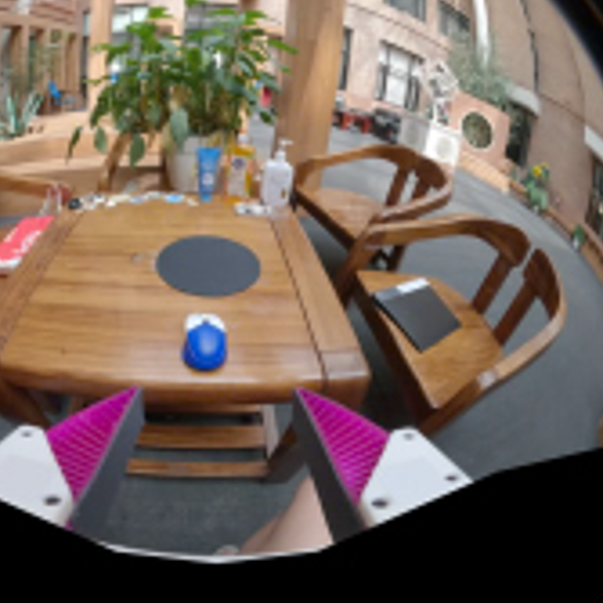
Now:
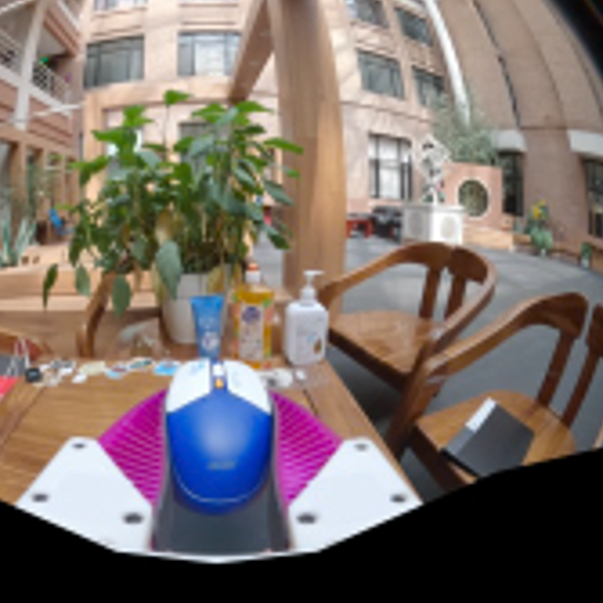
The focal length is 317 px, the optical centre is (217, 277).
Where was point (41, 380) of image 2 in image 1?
[81, 207]
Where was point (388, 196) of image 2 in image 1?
[391, 102]
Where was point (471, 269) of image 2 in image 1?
[432, 176]
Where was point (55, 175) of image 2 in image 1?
[57, 51]
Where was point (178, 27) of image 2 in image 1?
out of view
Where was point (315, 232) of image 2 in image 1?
[305, 117]
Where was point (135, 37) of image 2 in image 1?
out of view
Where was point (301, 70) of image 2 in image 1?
out of view
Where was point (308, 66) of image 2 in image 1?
out of view
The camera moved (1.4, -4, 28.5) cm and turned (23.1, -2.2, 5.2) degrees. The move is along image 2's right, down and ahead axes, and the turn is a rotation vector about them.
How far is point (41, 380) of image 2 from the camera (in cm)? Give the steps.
Match in image 1: (81, 207)
Lens distortion: too large to triangulate
Depth ≈ 57.0 cm
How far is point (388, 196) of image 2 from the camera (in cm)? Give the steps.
Match in image 1: (391, 102)
Lens distortion: too large to triangulate
Depth ≈ 667.5 cm
